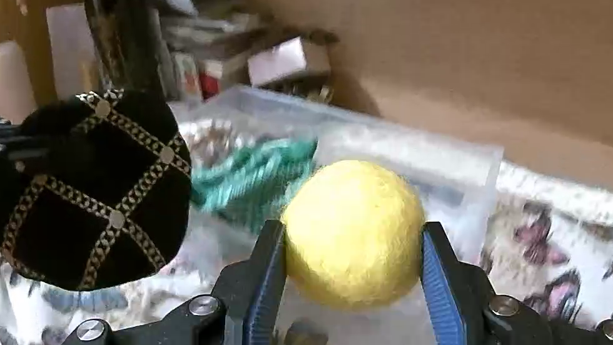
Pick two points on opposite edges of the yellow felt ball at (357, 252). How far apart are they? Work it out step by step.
Real size ≈ 4.6 cm
Endpoints: (346, 160), (364, 308)
Size in the image = √((364 − 346)² + (308 − 160)²) = 149 px
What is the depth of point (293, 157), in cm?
27.1
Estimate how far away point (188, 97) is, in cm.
43.4
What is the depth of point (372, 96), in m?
0.476
